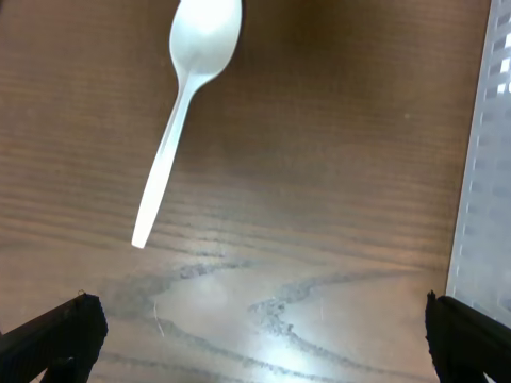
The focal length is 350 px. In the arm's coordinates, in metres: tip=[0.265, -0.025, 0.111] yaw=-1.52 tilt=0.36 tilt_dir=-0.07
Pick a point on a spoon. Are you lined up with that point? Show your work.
Spoon: at (205, 28)
Where the gripper would land: (250, 225)
Error right in the picture ≈ -0.027 m
Error up in the picture ≈ 0.118 m
Picture right, in the arm's axes = (cos(yaw), sin(yaw)) = (cos(-1.52), sin(-1.52)) = (0.051, -0.999)
Picture up, in the arm's axes = (-sin(yaw), cos(yaw)) = (0.999, 0.051)
Move = error right · picture right + error up · picture up = -0.027 · (0.051, -0.999) + 0.118 · (0.999, 0.051) = (0.117, 0.033) m
Target = tip + move = (0.265, -0.025) + (0.117, 0.033) = (0.382, 0.008) m
Distance to move = √(0.117² + 0.033²) = 0.122 m
Lined up (within 0.02 m)? 0.122 ≥ 0.02, so no
